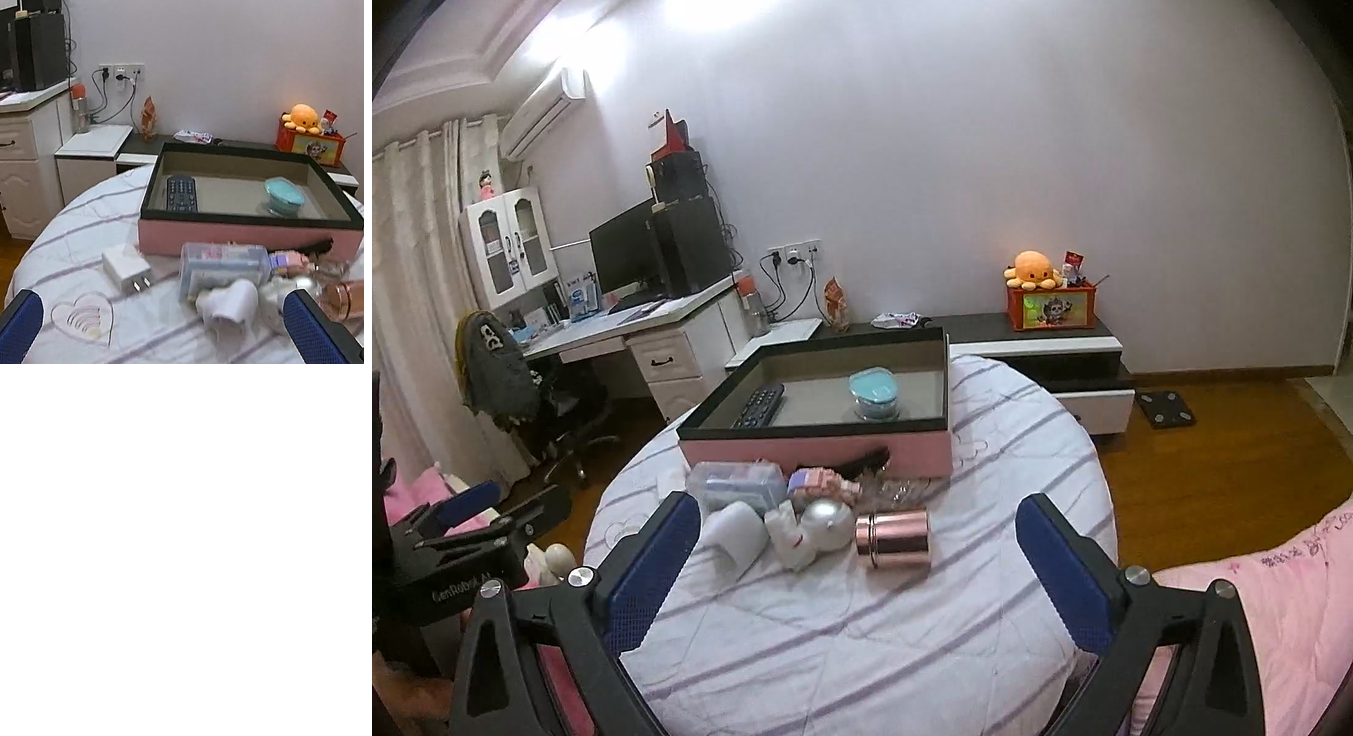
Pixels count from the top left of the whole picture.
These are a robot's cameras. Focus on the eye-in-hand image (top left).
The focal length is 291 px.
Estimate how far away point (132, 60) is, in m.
1.375
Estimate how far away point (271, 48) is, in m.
1.245
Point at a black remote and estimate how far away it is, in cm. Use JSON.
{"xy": [181, 192], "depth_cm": 43.4}
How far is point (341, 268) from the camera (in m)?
0.328
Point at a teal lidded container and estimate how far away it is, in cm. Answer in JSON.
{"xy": [282, 195], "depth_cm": 39.6}
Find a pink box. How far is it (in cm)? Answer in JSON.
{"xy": [243, 235], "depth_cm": 32.2}
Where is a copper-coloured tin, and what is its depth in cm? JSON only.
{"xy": [351, 298], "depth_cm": 24.1}
